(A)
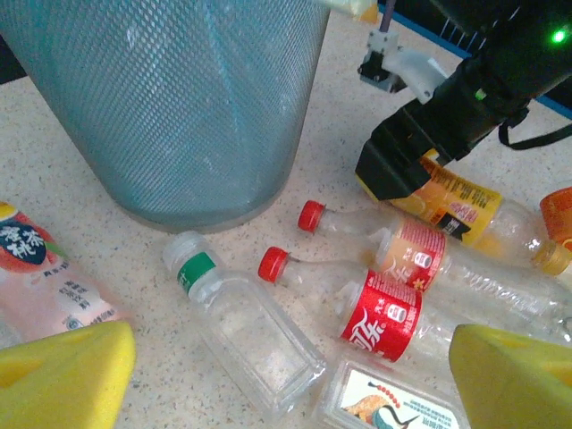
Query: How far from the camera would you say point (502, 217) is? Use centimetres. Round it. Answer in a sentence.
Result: I'd say 33 cm.
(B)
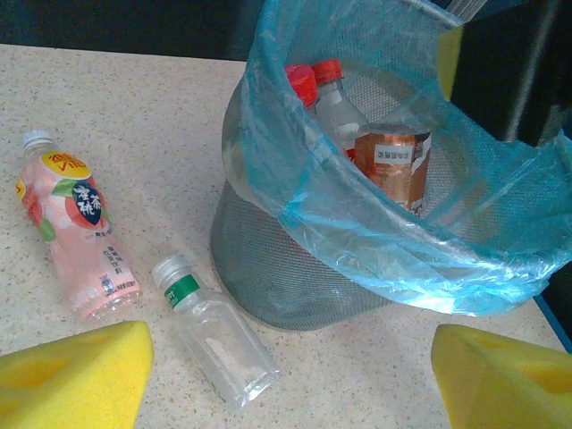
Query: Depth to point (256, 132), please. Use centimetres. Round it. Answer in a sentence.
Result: The camera is 20 cm from point (256, 132).
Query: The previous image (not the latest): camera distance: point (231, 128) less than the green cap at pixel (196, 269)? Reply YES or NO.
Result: YES
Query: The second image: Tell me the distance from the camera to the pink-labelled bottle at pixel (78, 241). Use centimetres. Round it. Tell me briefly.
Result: Close to 32 cm.
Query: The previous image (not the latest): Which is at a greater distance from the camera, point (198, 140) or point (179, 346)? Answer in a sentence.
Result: Point (179, 346) is more distant.
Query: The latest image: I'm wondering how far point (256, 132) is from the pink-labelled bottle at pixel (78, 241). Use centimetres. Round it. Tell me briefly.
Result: Best guess: 23 cm.
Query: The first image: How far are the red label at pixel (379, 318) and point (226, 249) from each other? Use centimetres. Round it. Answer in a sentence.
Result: It's about 16 cm.
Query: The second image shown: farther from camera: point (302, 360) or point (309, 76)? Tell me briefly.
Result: Looks like point (302, 360).
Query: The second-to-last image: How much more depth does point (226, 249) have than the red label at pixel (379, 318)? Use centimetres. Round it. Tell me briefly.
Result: 8 cm farther.
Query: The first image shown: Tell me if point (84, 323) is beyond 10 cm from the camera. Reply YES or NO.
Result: YES
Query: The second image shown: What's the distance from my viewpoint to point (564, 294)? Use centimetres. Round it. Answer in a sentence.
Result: The depth is 60 cm.
